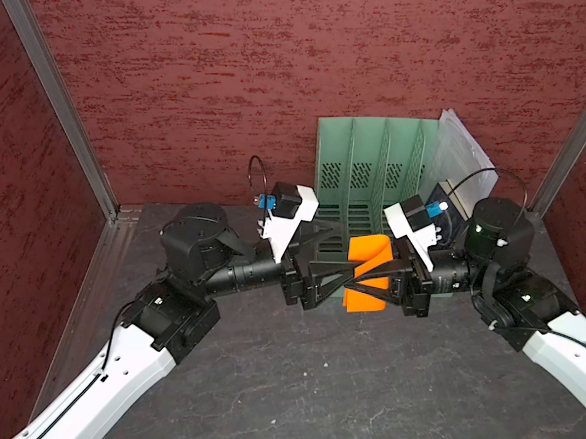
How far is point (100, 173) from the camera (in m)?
1.157
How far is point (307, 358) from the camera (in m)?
0.952
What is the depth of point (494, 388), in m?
0.918
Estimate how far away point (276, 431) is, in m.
0.858
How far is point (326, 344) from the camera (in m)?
0.978
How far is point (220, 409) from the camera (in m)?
0.884
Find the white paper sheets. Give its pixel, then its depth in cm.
(461, 163), 98.5 cm
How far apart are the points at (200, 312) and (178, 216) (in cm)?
11.0
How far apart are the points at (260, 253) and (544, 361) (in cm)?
34.8
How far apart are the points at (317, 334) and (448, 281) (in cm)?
48.2
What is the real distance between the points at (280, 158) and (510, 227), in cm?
74.2
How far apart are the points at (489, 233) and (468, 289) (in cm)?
9.1
